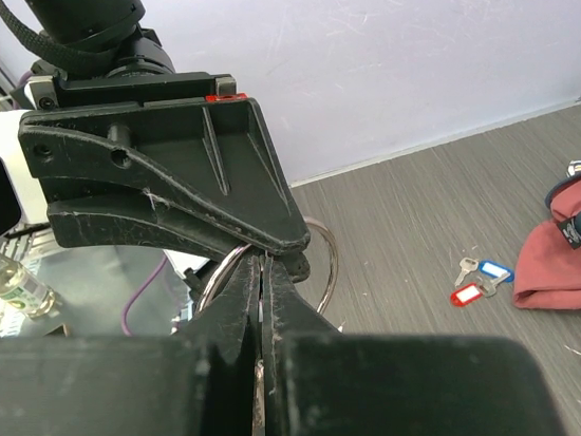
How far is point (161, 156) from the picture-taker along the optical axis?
17.3 centimetres

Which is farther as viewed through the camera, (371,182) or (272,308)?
(371,182)

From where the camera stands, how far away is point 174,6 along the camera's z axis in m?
0.62

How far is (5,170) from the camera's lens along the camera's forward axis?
0.612 feet

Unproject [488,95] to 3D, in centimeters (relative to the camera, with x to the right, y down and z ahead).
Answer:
(38.6, -23.9, 82.6)

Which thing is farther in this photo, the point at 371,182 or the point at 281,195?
the point at 371,182

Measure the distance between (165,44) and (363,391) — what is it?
0.72m

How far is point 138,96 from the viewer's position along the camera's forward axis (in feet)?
0.61

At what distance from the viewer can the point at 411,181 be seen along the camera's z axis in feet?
2.53

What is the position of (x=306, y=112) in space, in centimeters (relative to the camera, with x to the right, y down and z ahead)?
(3.0, -20.0, 79.0)

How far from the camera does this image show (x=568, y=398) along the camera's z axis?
496 mm

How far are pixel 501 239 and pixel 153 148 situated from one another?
0.61 metres

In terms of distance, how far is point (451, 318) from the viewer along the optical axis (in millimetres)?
588

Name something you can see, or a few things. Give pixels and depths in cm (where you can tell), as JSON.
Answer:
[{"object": "ring", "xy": [333, 268]}, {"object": "blue tag", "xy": [493, 271], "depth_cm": 61.5}]

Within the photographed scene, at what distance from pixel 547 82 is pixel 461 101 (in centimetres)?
16.9

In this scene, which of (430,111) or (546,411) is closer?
(546,411)

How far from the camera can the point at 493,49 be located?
0.76m

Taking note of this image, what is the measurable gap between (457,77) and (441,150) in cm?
13.6
